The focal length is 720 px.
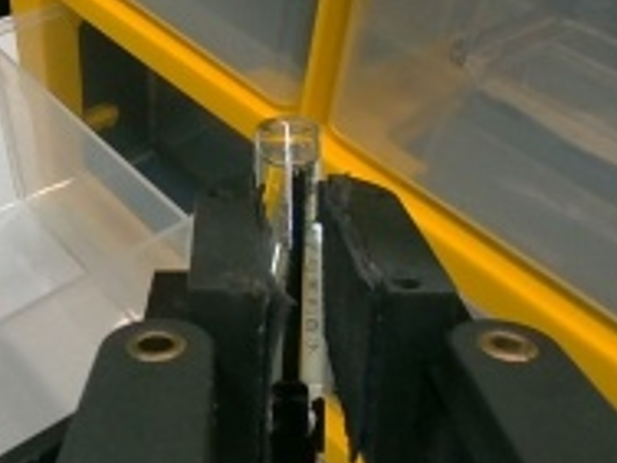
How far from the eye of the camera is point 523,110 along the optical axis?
14.5 cm

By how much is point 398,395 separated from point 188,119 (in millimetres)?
235

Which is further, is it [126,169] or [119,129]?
[119,129]

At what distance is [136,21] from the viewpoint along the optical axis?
22.2 centimetres

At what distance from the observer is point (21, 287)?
0.285 m

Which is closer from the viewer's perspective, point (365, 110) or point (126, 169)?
point (365, 110)

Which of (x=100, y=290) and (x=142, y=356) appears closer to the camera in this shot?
(x=142, y=356)

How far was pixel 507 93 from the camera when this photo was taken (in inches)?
5.76

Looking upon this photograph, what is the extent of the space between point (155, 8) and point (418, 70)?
97mm

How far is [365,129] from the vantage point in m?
0.176

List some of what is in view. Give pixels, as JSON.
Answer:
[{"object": "clear tube", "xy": [287, 185]}]

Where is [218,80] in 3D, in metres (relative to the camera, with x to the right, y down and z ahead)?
(-0.026, -0.044, 0.202)

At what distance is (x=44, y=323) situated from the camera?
0.160 metres

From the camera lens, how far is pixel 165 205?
0.191m

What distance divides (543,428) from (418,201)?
113mm

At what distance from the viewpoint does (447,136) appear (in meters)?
0.161

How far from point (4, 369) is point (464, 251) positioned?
0.354 feet

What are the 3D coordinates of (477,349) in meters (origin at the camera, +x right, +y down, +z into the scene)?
(0.016, 0.011, 0.072)
